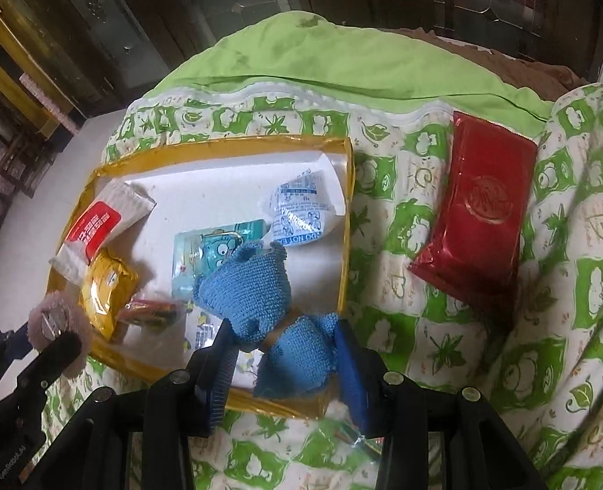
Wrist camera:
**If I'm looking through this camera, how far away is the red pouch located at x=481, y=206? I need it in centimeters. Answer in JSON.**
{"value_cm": 15.4}

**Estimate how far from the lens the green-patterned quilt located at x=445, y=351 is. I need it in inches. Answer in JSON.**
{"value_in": 5.6}

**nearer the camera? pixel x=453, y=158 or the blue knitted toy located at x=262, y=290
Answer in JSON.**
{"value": "blue knitted toy located at x=262, y=290"}

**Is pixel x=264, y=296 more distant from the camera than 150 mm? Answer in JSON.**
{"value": false}

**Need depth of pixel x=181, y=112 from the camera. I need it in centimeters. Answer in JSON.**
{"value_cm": 25.3}

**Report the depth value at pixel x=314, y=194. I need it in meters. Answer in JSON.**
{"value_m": 0.171}

